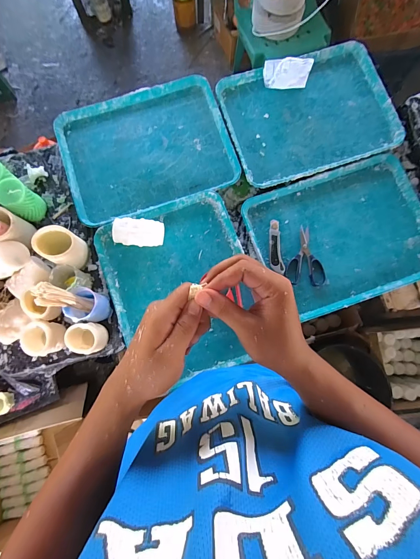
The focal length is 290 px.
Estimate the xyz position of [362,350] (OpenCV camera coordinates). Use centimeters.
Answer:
(58.1, 27.0, 111.9)

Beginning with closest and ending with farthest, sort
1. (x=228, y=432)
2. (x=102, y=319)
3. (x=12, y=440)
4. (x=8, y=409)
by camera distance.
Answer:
(x=228, y=432)
(x=102, y=319)
(x=8, y=409)
(x=12, y=440)

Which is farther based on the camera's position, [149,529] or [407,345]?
[407,345]

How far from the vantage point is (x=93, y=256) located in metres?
0.758

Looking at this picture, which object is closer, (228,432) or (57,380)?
(228,432)

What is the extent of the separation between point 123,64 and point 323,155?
4.843 ft

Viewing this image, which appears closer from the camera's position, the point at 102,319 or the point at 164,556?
the point at 164,556

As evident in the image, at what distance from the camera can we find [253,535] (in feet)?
0.751

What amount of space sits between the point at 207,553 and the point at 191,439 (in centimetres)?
12.7

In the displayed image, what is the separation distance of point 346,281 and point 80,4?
2.073 meters

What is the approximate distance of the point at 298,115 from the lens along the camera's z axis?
821mm

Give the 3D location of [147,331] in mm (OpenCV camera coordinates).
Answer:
(-62, 52, 293)

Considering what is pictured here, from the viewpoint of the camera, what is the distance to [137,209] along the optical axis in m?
0.772

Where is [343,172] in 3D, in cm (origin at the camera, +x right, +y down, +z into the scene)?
(35.4, -28.4, 77.9)

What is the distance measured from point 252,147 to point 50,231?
1.817 ft

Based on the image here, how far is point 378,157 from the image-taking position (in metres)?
0.776

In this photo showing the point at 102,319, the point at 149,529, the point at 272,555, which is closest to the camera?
the point at 272,555

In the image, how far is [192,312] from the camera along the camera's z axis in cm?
30.4

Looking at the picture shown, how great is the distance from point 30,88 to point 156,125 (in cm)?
135.8

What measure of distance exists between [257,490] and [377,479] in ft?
0.329

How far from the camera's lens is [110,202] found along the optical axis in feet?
2.552

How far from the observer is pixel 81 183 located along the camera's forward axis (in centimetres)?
78.2

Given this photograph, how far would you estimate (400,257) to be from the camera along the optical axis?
74.6cm
